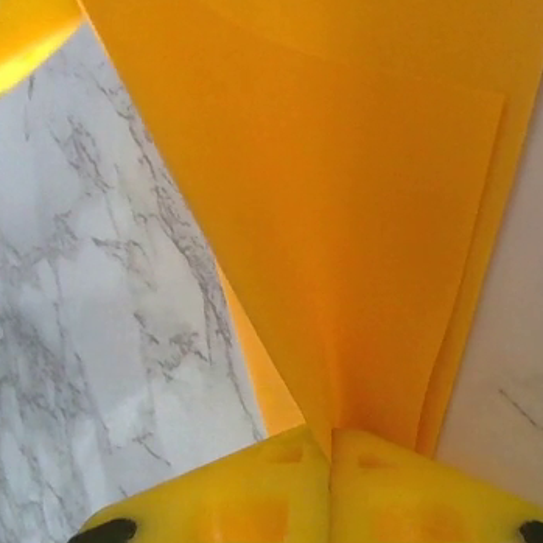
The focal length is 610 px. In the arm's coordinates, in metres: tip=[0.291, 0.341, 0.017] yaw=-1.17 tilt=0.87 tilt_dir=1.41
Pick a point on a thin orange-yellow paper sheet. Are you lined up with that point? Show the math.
Thin orange-yellow paper sheet: at (322, 19)
Where the gripper would land if lowered vertically: (355, 450)
Offset right in the picture ≈ 0.004 m
Offset up in the picture ≈ 0.065 m
Picture right, in the arm's axes = (cos(yaw), sin(yaw)) = (cos(-1.17), sin(-1.17)) = (0.390, -0.921)
Picture up, in the arm's axes = (-sin(yaw), cos(yaw)) = (0.921, 0.390)
Move = offset right · picture right + offset up · picture up = 0.004 · (0.390, -0.921) + 0.065 · (0.921, 0.390) = (0.061, 0.022) m
Goal = tip + move = (0.291, 0.341) + (0.061, 0.022) = (0.352, 0.363) m
Length of the move = √(0.061² + 0.022²) = 0.065 m
Lined up (within 0.02 m)? 0.065 ≥ 0.02, so no
